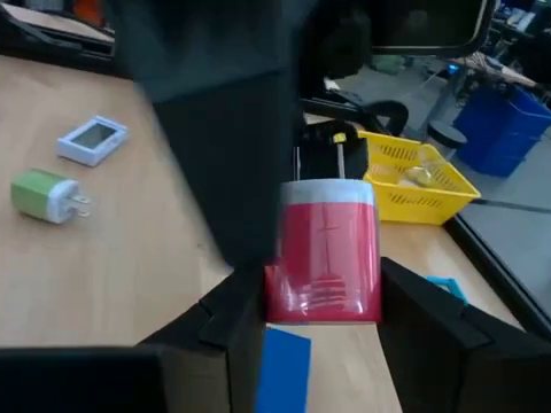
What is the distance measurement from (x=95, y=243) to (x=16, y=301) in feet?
0.208

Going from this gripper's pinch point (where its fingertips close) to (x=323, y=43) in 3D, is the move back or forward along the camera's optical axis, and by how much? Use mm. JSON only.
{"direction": "forward", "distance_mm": 33}

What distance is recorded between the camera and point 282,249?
0.304ft

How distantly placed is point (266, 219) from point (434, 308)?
0.122 feet

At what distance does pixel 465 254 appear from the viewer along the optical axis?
1.354 feet

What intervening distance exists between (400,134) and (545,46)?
4402 millimetres

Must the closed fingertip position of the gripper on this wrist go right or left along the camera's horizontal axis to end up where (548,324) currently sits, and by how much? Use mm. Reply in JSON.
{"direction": "right", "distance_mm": 237}

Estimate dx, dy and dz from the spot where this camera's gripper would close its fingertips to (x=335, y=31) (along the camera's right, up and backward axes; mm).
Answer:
(10, 84, -28)

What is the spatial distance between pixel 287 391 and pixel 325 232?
16.1 centimetres

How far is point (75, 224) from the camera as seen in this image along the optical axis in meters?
0.286

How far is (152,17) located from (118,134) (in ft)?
1.025

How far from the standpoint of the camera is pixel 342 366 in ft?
0.853

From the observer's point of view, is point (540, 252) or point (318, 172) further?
point (540, 252)

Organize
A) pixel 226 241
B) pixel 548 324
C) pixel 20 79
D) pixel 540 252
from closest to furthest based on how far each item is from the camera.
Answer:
1. pixel 226 241
2. pixel 548 324
3. pixel 20 79
4. pixel 540 252

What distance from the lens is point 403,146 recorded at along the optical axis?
47.2 cm

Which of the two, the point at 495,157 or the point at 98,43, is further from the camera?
the point at 495,157

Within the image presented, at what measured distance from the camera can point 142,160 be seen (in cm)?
37.4

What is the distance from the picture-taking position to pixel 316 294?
0.292 feet

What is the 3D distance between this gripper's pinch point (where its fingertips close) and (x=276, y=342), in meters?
0.149

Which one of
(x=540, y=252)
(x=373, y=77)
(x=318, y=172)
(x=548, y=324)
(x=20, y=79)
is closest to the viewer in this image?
(x=318, y=172)

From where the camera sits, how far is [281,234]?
94 mm

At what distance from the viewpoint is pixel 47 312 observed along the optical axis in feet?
0.747

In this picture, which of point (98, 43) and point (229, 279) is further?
point (98, 43)

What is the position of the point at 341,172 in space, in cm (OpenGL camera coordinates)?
(2.7, 1.4, -15.0)

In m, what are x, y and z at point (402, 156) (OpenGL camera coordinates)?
(0.165, 0.065, -0.481)

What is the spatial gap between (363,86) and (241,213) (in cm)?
349.3

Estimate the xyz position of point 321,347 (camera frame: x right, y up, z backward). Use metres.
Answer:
(0.034, -0.101, -0.266)
